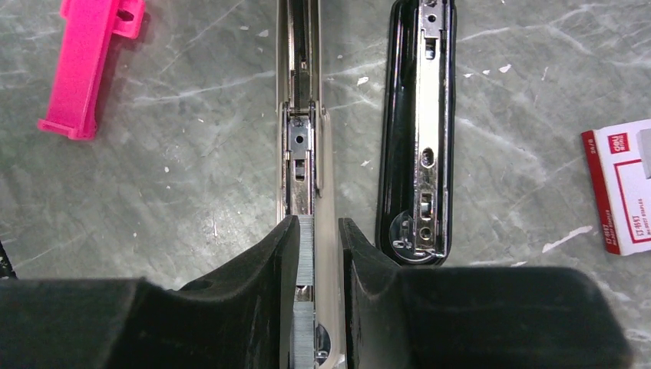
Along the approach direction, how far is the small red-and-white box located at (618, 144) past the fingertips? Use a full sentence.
Counting only the direction the gripper points, the small red-and-white box located at (618, 144) is ahead of the jaw tips by 4.7 centimeters.
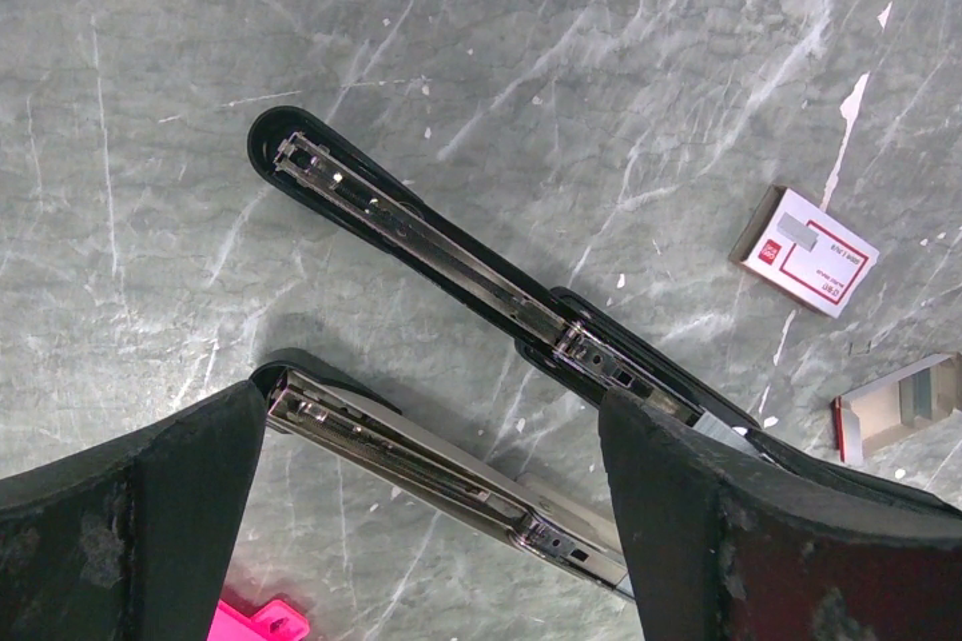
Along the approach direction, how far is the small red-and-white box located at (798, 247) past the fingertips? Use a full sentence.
Counting only the direction the gripper points, the small red-and-white box located at (798, 247) is ahead of the jaw tips by 11.9 centimeters.
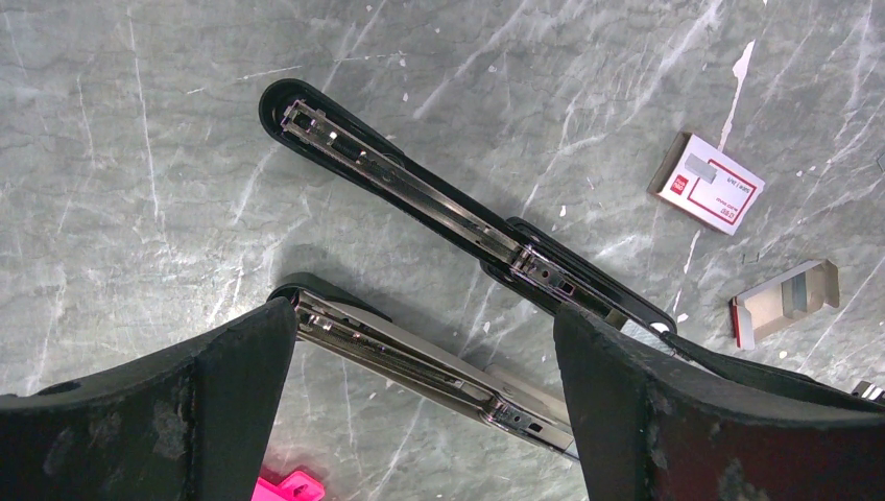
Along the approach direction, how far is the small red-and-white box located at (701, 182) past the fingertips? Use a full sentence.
Counting only the direction the gripper points, the small red-and-white box located at (701, 182) is ahead of the jaw tips by 12.2 centimeters.
